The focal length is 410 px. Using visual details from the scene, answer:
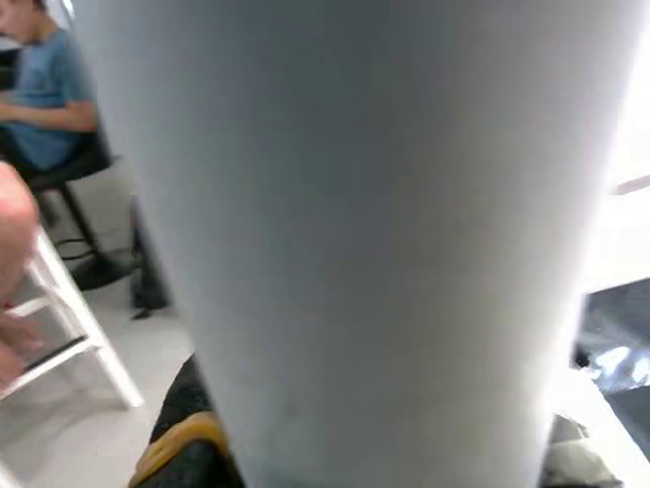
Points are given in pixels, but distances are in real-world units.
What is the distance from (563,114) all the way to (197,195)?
55 millimetres

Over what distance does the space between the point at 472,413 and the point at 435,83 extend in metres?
0.07

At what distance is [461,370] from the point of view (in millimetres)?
77

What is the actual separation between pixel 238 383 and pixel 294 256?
0.153 ft

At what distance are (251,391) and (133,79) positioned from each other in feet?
0.23

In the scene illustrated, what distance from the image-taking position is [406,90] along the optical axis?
0.164 feet

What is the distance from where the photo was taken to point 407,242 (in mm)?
61

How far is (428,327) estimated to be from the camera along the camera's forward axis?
0.07 meters

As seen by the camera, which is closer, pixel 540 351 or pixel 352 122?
pixel 352 122

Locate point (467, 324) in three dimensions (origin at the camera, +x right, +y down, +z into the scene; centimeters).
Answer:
(2.4, 1.4, 7.0)

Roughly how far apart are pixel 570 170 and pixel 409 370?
4.5 cm

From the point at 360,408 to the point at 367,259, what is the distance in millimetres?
40

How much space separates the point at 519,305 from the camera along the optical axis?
71 millimetres

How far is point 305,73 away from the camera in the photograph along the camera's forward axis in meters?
0.05

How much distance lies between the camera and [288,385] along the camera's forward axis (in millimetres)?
87

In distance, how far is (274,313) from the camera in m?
0.07

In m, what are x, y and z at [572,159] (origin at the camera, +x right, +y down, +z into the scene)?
(0.038, -0.013, 0.062)

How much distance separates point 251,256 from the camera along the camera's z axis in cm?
6.7

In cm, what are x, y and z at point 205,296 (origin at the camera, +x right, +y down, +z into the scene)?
(-2.4, 1.1, 8.3)
